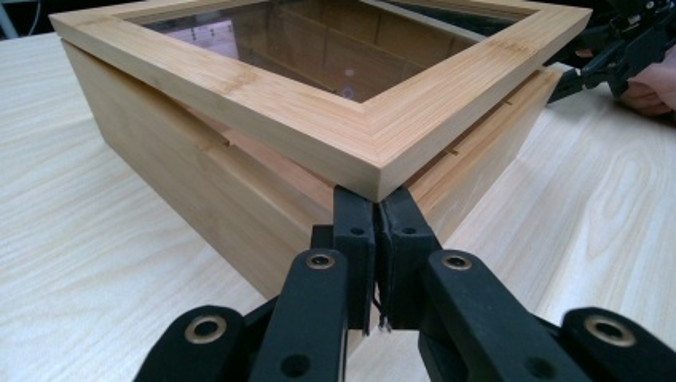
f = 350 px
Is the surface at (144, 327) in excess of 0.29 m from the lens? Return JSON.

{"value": false}

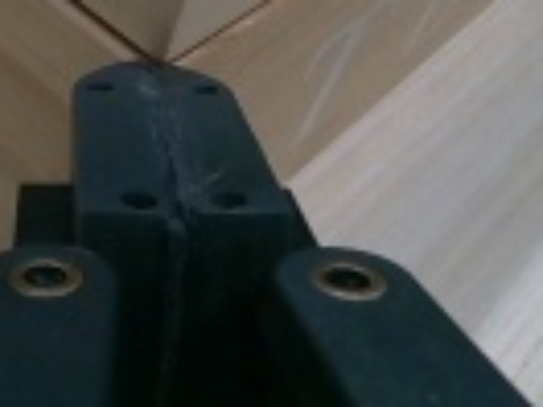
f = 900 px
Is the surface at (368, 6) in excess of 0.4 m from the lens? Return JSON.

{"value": false}

